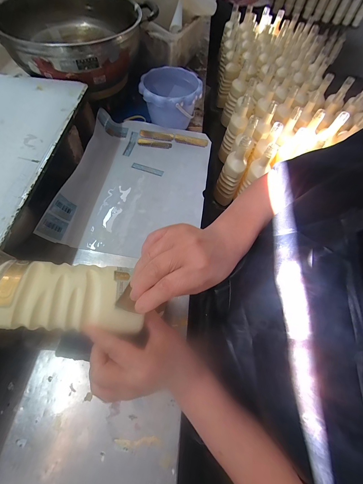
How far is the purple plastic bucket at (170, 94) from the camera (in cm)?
58.4
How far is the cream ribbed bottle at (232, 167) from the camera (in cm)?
72.6
